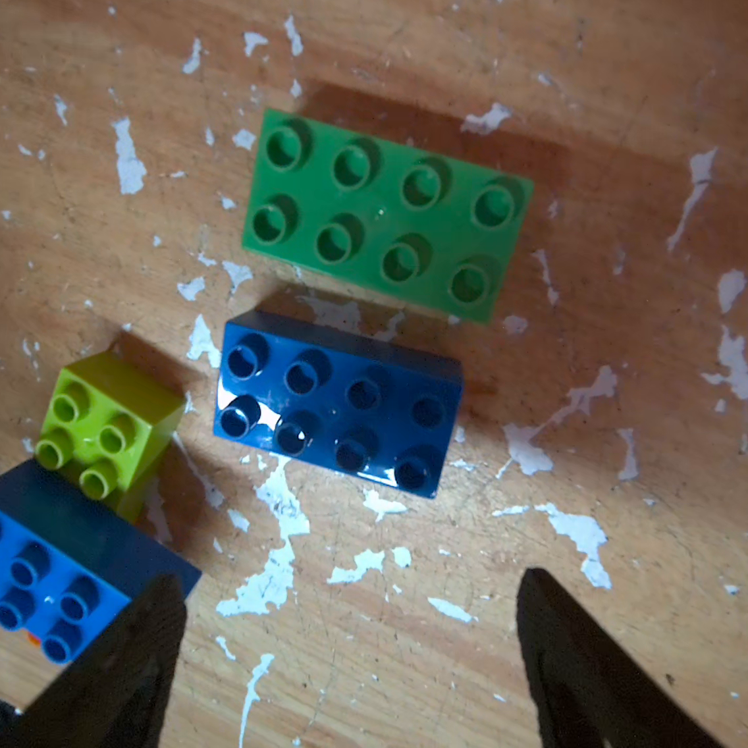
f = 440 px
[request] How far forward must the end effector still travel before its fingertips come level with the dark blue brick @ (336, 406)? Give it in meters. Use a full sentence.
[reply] The dark blue brick @ (336, 406) lies ahead of the gripper tips, along the gripper axis, by 0.033m.
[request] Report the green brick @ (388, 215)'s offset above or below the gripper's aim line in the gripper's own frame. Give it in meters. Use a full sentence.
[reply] The gripper's vertical error to the green brick @ (388, 215), expressed in its own frame, is 0.067m up.
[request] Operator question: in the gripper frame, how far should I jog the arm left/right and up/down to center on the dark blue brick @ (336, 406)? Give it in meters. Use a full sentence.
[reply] The alignment correction needed for the dark blue brick @ (336, 406) in the gripper's own frame is 0.006m to the left and 0.023m up.
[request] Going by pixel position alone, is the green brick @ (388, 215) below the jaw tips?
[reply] No.
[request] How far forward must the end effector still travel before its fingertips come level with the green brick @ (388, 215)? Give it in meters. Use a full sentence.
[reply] The green brick @ (388, 215) lies ahead of the gripper tips, along the gripper axis, by 0.042m.
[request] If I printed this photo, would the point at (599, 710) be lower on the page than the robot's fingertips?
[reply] Yes.
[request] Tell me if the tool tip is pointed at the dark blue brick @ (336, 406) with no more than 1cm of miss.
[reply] no
